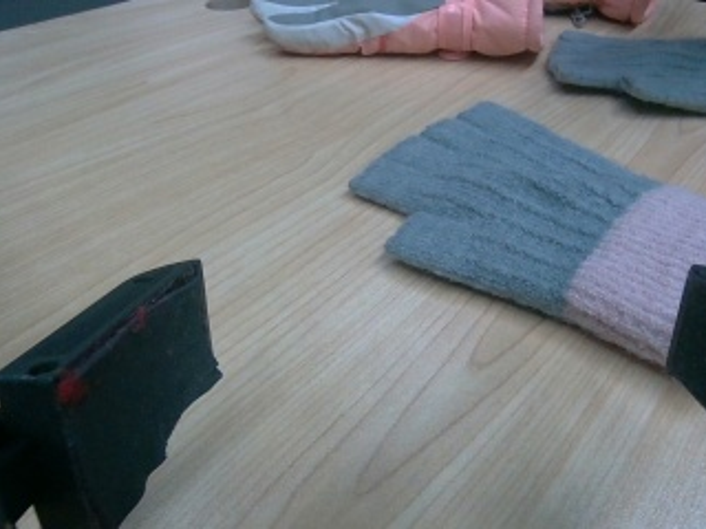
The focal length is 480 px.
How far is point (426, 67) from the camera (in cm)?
31.4
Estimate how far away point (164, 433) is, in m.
0.078
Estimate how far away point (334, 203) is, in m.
0.207
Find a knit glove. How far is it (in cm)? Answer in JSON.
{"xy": [541, 225], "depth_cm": 17.5}
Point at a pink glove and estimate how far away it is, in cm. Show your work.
Location: (345, 27)
Endpoints: (265, 28), (541, 28)
Size in pixels = 541 - 265 = 276 px
Real size: about 17.8 cm
Depth = focal length * real size / size in pixels = 480 * 17.8 / 276 = 31.0 cm
